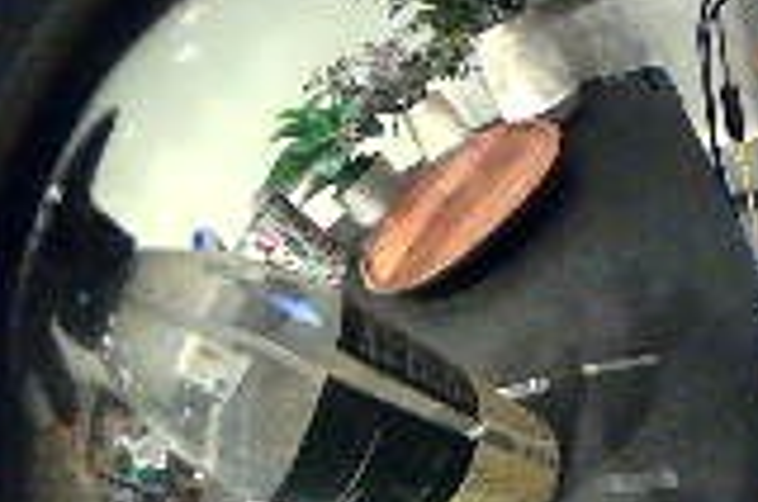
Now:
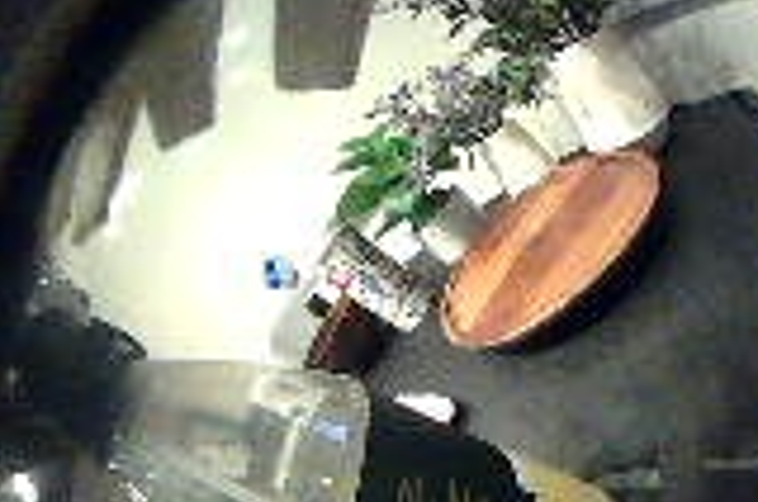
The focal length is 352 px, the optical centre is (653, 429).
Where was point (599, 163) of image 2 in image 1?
[509, 130]
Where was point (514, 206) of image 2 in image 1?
[431, 169]
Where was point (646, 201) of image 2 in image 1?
[546, 162]
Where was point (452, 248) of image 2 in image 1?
[372, 210]
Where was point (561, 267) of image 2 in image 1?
[469, 220]
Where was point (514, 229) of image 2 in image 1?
[430, 189]
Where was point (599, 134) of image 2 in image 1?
[513, 106]
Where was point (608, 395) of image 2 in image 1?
[508, 324]
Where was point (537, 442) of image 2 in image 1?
hidden
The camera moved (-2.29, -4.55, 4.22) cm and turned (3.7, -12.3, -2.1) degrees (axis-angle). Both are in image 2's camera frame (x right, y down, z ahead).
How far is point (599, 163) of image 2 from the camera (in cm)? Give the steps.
Same point in image 1: (509, 130)
Lens distortion: too large to triangulate
Estimated depth ≈ 32.7 cm
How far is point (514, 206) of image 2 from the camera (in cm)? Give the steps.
Same point in image 1: (431, 169)
Lens distortion: too large to triangulate
Estimated depth ≈ 37.7 cm
